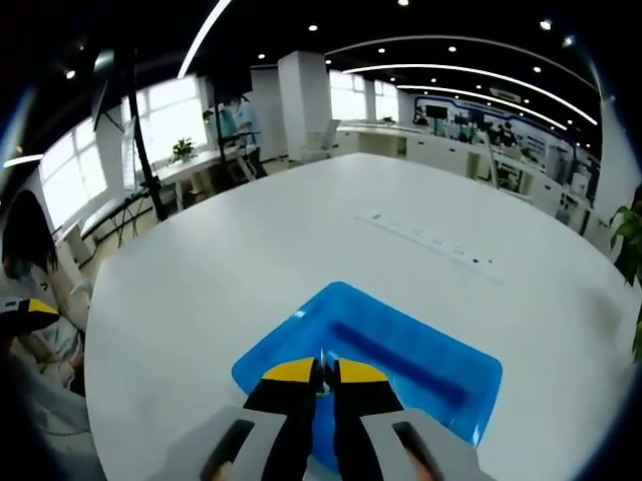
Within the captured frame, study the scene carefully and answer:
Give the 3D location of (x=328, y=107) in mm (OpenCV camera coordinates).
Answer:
(87, -2826, 3349)

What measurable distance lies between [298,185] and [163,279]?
431 millimetres

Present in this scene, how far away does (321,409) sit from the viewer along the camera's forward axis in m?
0.139

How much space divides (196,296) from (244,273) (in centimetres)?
8.0

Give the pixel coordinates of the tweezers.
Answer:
[323, 359]

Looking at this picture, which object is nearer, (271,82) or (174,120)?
(174,120)

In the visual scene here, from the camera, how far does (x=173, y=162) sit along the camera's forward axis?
7.768 feet

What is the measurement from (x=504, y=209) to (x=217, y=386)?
2.355 feet

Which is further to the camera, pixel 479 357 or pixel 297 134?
pixel 297 134

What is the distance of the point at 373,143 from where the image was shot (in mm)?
2758

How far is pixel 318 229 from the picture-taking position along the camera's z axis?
1.225ft

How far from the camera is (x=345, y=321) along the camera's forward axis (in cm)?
19.7

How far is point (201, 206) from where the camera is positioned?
54.0 centimetres

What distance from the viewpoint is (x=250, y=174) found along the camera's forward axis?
1.977m

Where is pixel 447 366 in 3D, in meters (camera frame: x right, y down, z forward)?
(0.103, 0.092, 0.137)

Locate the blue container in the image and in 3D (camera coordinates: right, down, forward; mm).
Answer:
(421, 345), at (80, 74, 150)

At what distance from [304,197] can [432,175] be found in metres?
0.473

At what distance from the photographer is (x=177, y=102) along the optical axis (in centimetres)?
237.0

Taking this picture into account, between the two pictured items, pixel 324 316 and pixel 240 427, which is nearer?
pixel 240 427
